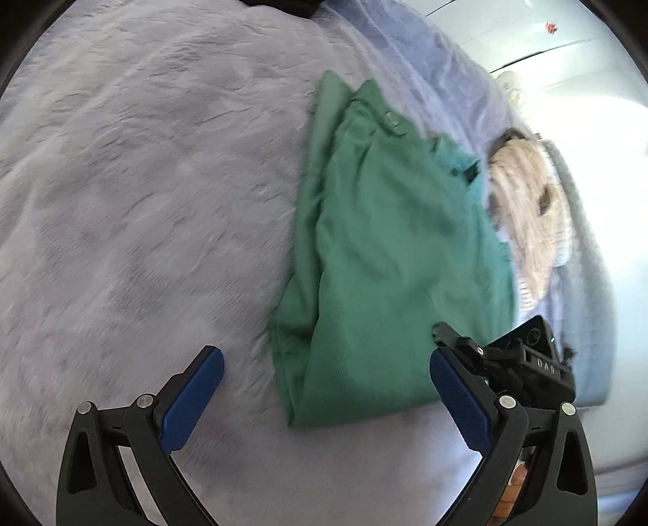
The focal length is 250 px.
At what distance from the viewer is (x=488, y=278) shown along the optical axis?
32.2 cm

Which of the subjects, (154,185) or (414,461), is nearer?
(154,185)

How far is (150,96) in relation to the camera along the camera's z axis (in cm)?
9.8

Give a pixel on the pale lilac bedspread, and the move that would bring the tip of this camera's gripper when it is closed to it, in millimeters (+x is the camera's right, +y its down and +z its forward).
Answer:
[142, 182], offset (-96, -84, -31)

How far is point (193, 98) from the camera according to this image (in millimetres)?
117

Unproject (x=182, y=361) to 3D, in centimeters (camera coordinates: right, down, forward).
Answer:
(-7.0, 4.2, 10.4)

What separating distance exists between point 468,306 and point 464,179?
204 millimetres

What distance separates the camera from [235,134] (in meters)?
0.134

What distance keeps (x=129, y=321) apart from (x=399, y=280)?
0.591 ft

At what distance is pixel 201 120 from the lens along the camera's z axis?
0.397ft

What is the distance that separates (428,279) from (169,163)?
0.726ft

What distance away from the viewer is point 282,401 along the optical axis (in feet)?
0.430

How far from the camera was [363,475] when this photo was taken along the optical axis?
16.0 centimetres

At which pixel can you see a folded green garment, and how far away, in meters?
(385, 259), 0.181 meters

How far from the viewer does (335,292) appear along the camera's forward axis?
144 millimetres

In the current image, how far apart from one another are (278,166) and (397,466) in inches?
11.19

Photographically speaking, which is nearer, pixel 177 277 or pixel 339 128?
pixel 177 277

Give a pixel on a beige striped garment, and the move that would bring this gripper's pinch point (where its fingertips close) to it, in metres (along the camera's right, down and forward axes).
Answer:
(527, 215), offset (0.609, -0.216, 0.419)

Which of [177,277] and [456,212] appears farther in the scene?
[456,212]

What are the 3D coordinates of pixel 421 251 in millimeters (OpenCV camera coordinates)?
(89, -22, 215)
